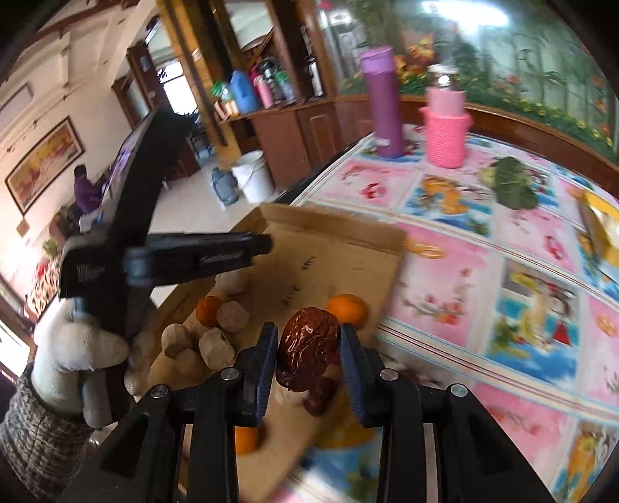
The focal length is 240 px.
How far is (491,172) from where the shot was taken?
0.265 m

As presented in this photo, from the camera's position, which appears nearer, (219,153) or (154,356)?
(154,356)

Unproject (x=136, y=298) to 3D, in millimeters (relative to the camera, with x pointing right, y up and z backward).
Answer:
(-87, -16, -99)

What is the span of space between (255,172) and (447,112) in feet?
5.499

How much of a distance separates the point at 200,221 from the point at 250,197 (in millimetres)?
545

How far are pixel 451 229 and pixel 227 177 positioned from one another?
1.975 meters

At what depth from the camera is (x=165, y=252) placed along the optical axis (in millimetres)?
97

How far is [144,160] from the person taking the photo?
9.1cm

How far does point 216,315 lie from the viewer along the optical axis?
218mm

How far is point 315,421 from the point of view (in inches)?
6.04

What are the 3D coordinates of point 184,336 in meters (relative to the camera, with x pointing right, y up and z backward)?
(-0.122, -0.069, -0.210)

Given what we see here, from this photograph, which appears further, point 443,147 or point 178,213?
point 178,213

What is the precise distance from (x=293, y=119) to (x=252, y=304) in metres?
1.360

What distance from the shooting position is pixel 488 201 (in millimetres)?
267

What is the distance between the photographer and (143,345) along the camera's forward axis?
12.5cm

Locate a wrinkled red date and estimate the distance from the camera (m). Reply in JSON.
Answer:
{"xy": [308, 350], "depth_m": 0.109}

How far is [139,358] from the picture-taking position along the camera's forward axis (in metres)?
0.121

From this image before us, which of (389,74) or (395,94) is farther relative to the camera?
(395,94)
